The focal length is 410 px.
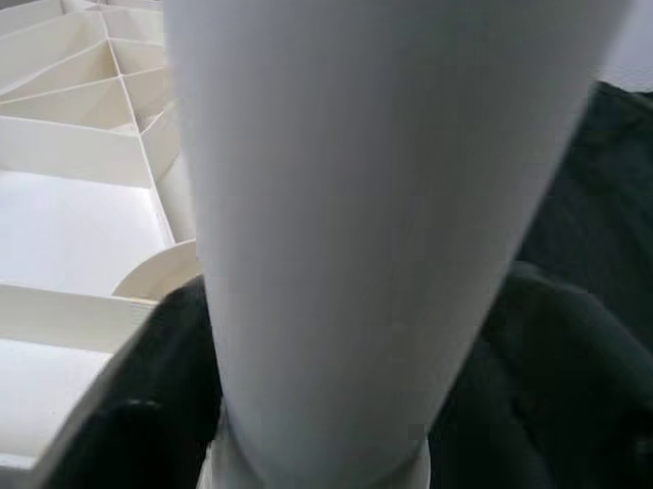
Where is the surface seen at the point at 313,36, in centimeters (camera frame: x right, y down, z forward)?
(-0.1, -1.9, 3.8)

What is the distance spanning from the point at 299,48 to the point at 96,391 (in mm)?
53

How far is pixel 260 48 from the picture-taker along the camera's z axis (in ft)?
0.13

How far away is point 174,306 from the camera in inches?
2.63

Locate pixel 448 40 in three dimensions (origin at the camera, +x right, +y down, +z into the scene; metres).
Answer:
(0.011, -0.018, 0.038)

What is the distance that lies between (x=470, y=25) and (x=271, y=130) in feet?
0.07

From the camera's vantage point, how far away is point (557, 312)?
6.7 cm

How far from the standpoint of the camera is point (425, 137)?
42 mm

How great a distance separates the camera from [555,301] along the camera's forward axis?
67 millimetres

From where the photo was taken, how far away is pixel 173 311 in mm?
66

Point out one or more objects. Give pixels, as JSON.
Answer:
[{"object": "leg", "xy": [367, 224]}]

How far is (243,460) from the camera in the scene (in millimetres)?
66

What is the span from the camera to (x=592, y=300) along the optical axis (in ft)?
0.22
